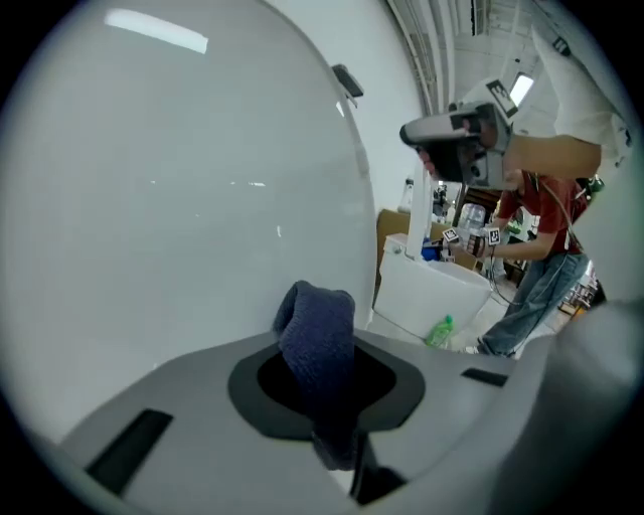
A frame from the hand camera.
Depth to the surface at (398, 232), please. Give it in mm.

1105 mm

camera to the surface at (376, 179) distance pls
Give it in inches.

38.0 in

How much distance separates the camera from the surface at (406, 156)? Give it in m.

1.410 m

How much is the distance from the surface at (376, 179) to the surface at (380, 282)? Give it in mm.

701 mm

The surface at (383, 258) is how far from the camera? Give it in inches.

33.5 in

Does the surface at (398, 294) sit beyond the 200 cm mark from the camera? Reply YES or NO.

NO

